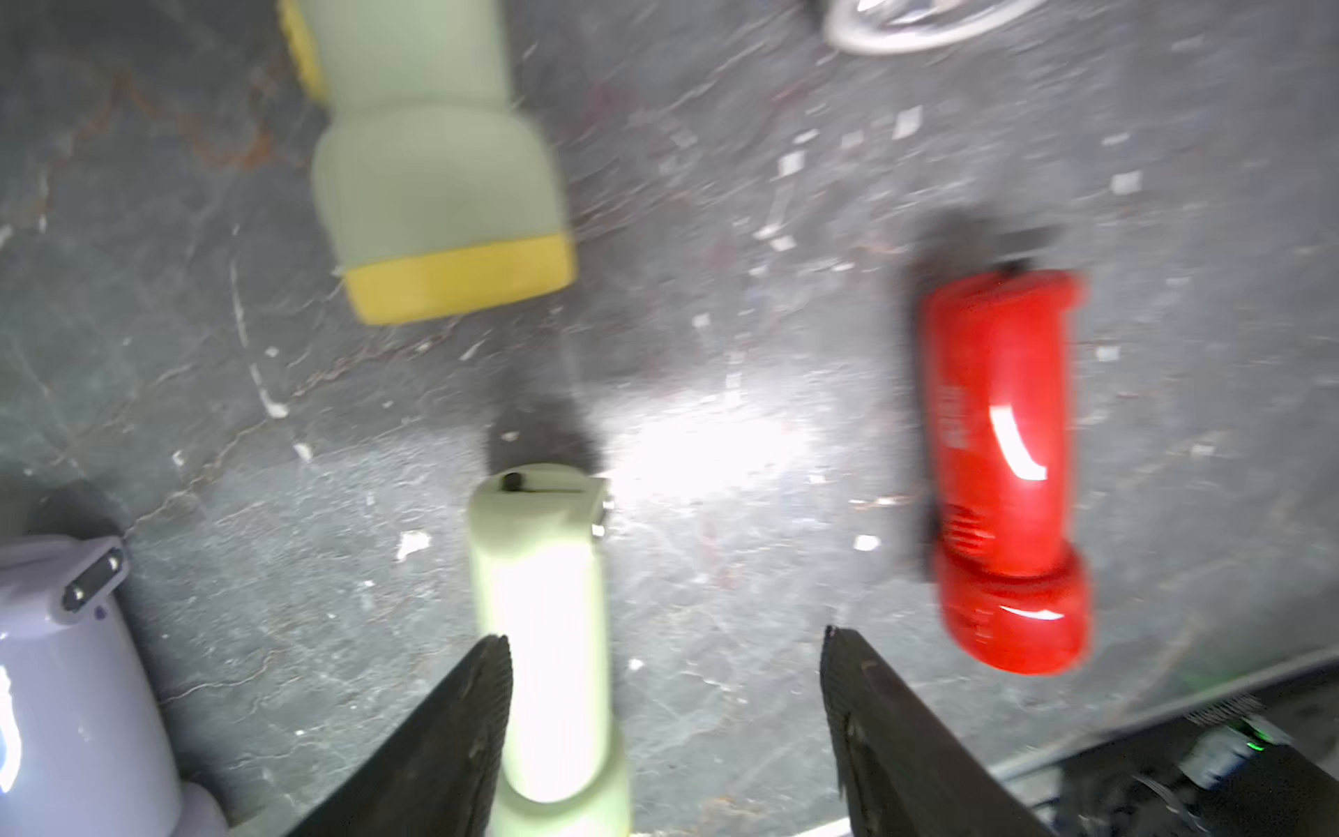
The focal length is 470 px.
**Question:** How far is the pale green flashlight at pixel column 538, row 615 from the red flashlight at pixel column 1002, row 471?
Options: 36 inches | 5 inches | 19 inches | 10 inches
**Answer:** 5 inches

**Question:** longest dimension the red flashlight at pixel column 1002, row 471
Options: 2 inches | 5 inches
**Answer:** 5 inches

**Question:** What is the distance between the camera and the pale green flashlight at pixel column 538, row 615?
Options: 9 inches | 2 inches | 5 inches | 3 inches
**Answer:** 5 inches

